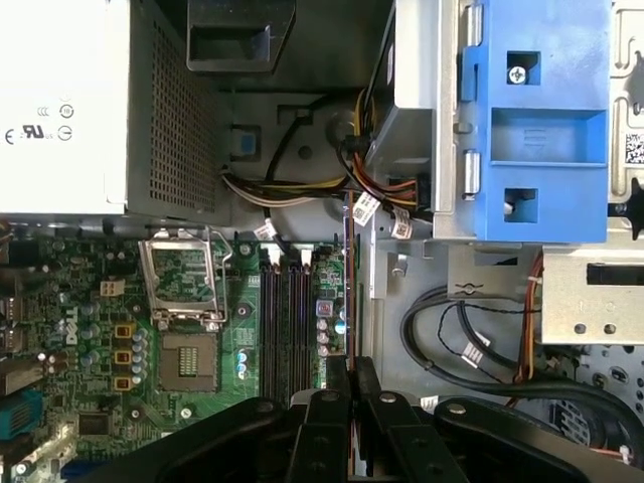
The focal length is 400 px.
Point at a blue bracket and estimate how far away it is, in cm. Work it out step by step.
Location: (535, 83)
Edge pixels: (470, 120), (607, 122)
Apparent size = sqrt((607 - 470)^2 + (122 - 120)^2) = 137 px
Physical size: about 4.2 cm
Distance from the camera = focal length * physical size / apparent size = 400 * 4.2 / 137 = 12.3 cm
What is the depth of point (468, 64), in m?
0.13
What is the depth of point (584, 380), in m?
0.27
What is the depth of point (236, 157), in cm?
28.8
